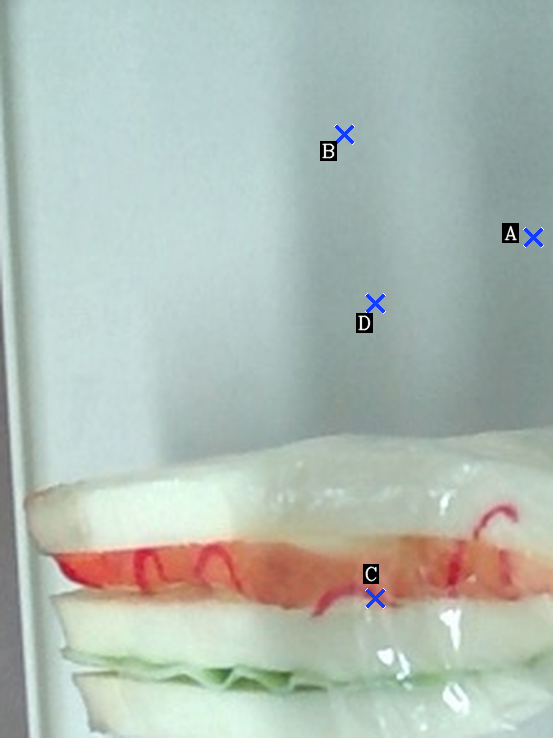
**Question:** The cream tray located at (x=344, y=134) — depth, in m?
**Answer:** Looking through the camera, the cream tray located at (x=344, y=134) is about 0.333m away.

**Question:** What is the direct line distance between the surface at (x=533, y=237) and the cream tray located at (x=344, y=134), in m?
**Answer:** Measured point to point, the surface at (x=533, y=237) and the cream tray located at (x=344, y=134) are 0.071m apart.

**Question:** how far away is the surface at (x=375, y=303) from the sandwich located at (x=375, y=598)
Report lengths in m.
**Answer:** distance from the sandwich located at (x=375, y=598) to the surface at (x=375, y=303) is roughly 0.192m

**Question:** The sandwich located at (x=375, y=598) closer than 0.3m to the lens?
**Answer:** yes

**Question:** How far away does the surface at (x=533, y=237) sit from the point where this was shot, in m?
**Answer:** The surface at (x=533, y=237) appears at a camera distance of 0.336m.

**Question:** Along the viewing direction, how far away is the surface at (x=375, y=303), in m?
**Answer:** The surface at (x=375, y=303) appears at a camera distance of 0.325m.

